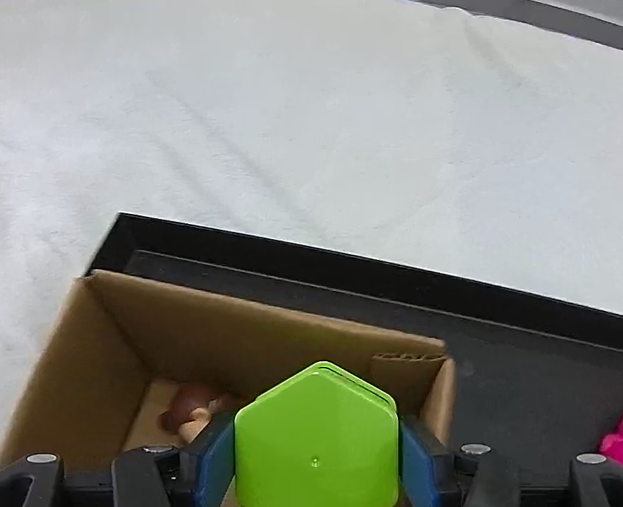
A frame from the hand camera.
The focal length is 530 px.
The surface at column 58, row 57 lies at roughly 18.6 in from the camera.
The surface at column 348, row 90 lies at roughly 16.3 in from the camera.
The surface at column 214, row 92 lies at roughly 16.4 in from the camera.
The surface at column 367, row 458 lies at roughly 4.7 in from the camera.
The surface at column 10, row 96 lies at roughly 17.4 in from the camera.
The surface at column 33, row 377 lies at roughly 7.0 in from the camera.
